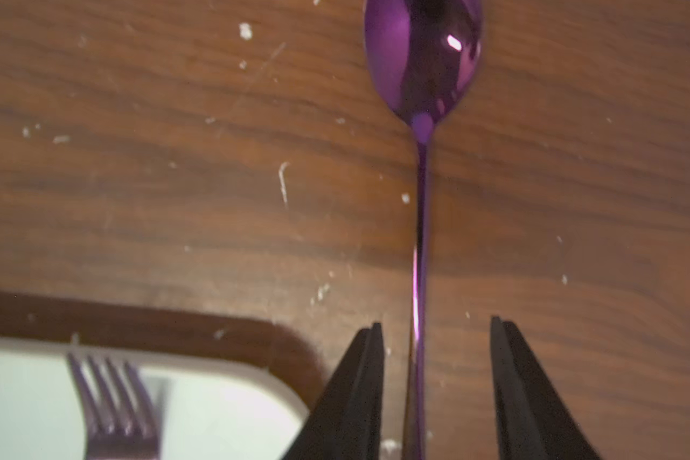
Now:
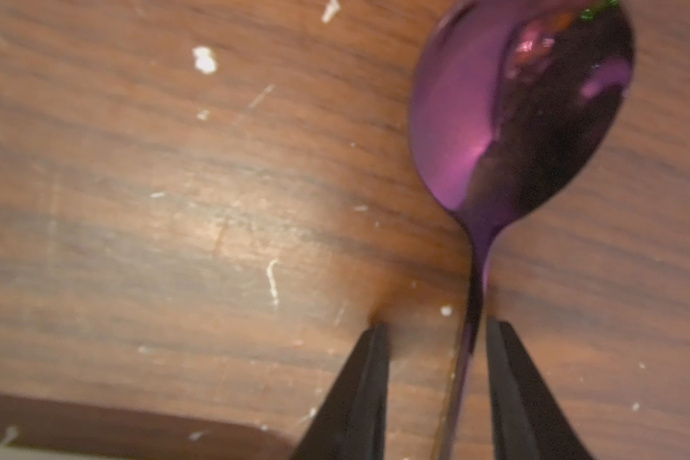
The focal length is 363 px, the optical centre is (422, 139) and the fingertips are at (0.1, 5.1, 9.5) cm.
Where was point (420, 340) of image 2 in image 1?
[390, 226]
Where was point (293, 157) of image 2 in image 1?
[298, 88]
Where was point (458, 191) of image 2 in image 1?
[397, 94]
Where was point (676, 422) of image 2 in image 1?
[601, 294]
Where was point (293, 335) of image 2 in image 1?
[297, 230]
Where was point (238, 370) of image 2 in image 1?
[256, 267]
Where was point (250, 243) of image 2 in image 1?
[269, 153]
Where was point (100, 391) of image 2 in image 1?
[151, 292]
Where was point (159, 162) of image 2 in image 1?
[213, 98]
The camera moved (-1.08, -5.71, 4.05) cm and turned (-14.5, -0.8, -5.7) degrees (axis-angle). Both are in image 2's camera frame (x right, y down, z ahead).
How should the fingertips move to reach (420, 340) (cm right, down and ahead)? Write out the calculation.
Same point in image 1: (390, 226)
Lens distortion: small
Corrected for the turn = (390, 226) rotated by (14.5, 0.8, 5.7) degrees = (392, 129)
Disparity in y = 129 - 340 = -211 px
Pixels from centre = 129 - 139 = -10 px
Depth = (focal length · move down - pixels from centre · move ahead) / disparity = (363 · (-5.71) - (-10) · 4.05) / (-211) = (-2072.73 - (-40.5)) / (-211) = -2032.23 / (-211) = 9.6 cm
Right of the camera ≈ -0.1 cm
Down from the camera ≈ 5.0 cm
From the fingertips = (right, down, depth) - fingertips = (-0.1, 5.0, 9.6) - (0.1, 5.1, 9.5) = (-0.2, -0.1, 0.1) cm
Would closing now pinch that exact spot? yes
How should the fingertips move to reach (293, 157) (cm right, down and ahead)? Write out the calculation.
Same point in image 1: (298, 88)
Lens distortion: small
Corrected for the turn = (298, 88) rotated by (14.5, 0.8, 5.7) degrees = (305, -24)
Disparity in y = -24 - 157 = -181 px
Pixels from centre = -24 - 139 = -163 px
Depth = (focal length · move down - pixels from centre · move ahead) / disparity = (363 · (-5.71) - (-163) · 4.05) / (-181) = (-2072.73 - (-660.15)) / (-181) = -1412.58 / (-181) = 7.8 cm
Right of the camera = (x - centre x) · depth / focal length = (293 - 422) · 7.8 / 363 = -2.8 cm
Down from the camera = (y - centre y) · depth / focal length = (157 - 139) · 7.8 / 363 = 0.4 cm
From the fingertips = (right, down, depth) - fingertips = (-2.8, 0.4, 7.8) - (0.1, 5.1, 9.5) = (-2.9, -4.7, -1.7) cm
Would closing now pinch that exact spot? no
